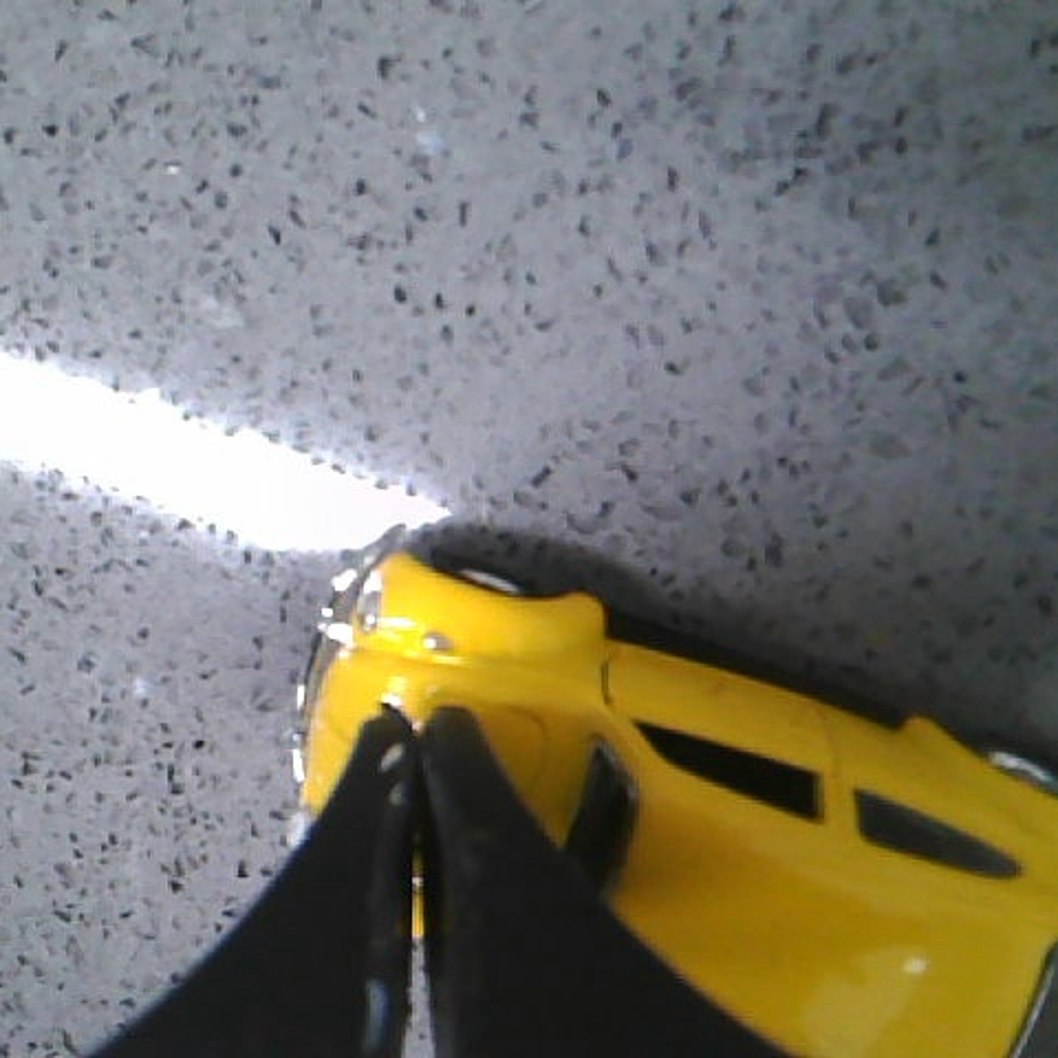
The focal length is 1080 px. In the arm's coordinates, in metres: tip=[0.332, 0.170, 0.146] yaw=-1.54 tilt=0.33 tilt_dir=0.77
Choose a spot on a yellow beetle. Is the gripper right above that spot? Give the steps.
Yellow beetle: at (867, 887)
Where the gripper would land: (486, 701)
Error right in the image ≈ 0.046 m
Error up in the image ≈ -0.010 m
Image right, in the arm's axes = (cos(yaw), sin(yaw)) = (cos(-1.54), sin(-1.54)) = (0.031, -1.000)
Image up, in the arm's axes = (-sin(yaw), cos(yaw)) = (1.000, 0.031)
Move = error right · image right + error up · image up = 0.046 · (0.031, -1.000) + (-0.010) · (1.000, 0.031) = (-0.009, -0.046) m
New position = tip + move = (0.332, 0.170) + (-0.009, -0.046) = (0.323, 0.124) m
Length of the move = √((-0.009)² + (-0.046)²) = 0.047 m
Lined up (within 0.02 m)? 0.047 ≥ 0.02, so no
